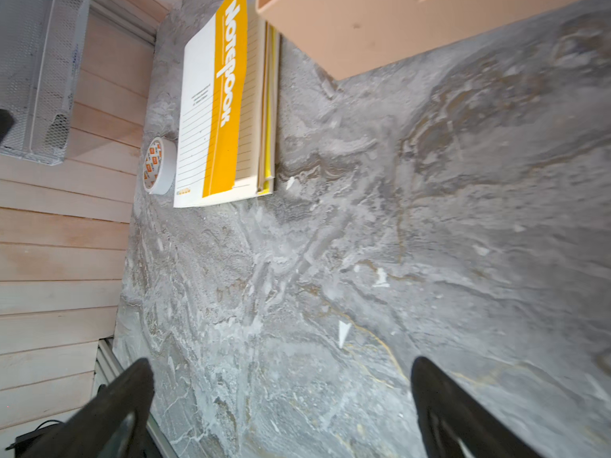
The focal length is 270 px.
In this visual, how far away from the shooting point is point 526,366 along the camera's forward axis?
143 millimetres

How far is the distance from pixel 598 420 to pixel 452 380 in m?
0.100

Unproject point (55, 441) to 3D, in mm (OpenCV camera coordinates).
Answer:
(-57, 46, 57)

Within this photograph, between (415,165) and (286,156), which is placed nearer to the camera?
(415,165)

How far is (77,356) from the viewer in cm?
57.6

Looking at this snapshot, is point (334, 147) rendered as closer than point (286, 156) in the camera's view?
Yes

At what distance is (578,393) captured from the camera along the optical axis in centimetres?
13.2

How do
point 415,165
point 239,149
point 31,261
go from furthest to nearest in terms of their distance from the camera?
point 31,261, point 239,149, point 415,165

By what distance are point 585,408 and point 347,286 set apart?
12.6cm

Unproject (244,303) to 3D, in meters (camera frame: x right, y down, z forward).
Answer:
(-0.068, 0.075, 0.286)

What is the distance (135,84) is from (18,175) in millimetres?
301

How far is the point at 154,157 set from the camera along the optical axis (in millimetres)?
463

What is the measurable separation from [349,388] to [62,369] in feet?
2.297

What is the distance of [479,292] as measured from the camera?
0.519ft

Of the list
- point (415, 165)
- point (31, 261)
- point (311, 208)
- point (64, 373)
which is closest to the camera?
point (415, 165)

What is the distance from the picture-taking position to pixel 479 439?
7.0 cm

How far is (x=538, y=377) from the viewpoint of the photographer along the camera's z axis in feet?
0.461

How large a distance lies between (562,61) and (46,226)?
76.1cm

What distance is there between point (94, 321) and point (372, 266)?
69.3 centimetres

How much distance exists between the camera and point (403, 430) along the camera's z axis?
0.175 meters

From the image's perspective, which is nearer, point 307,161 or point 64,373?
point 307,161

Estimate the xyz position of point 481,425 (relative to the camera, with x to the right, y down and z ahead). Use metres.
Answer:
(0.043, 0.045, 0.070)

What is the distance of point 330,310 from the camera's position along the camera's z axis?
0.218 metres
